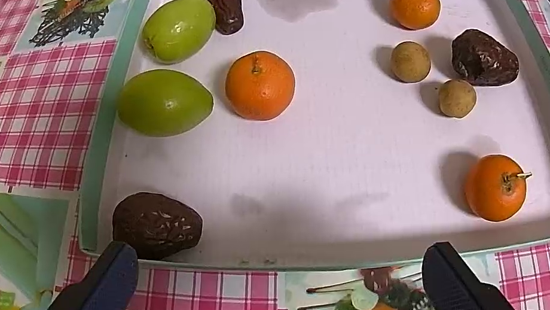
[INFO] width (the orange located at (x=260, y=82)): 3.7 cm
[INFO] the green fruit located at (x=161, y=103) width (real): 3.7 cm
